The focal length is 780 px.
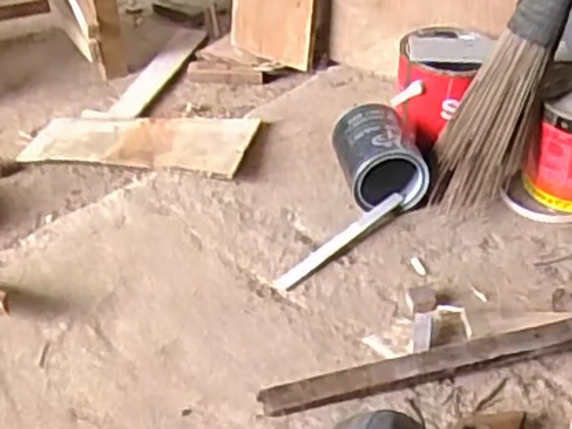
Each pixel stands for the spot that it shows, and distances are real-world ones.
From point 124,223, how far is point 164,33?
2.102ft

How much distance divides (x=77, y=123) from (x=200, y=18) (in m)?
0.421

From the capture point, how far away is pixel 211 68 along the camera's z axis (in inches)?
56.91

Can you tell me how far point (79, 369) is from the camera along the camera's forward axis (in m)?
0.891

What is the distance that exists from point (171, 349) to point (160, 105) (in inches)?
23.31

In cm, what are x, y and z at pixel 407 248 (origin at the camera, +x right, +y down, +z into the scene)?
(16.4, 4.5, 104.4)

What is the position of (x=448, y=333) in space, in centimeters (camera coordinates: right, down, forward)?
(19.6, 14.3, 92.7)

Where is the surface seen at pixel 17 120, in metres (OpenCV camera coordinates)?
(-0.432, -0.152, 1.337)

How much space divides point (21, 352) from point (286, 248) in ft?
1.118

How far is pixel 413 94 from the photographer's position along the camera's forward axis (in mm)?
1138

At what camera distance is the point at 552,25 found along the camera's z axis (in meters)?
0.991

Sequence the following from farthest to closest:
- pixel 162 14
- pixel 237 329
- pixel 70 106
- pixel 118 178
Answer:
pixel 162 14, pixel 70 106, pixel 118 178, pixel 237 329

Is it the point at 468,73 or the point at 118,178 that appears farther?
the point at 118,178

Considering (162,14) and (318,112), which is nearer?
(318,112)

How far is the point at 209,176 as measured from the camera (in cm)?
114.0

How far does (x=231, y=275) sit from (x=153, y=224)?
14.5cm

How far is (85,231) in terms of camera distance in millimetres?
1069

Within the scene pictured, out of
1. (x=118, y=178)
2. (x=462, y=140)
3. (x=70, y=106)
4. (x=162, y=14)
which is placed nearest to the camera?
(x=462, y=140)

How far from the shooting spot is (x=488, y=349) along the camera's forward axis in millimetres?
838

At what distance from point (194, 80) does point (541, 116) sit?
63.5cm

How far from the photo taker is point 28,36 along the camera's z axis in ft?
5.118

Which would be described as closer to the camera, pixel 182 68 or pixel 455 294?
pixel 455 294

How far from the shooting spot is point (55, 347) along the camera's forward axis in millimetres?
915
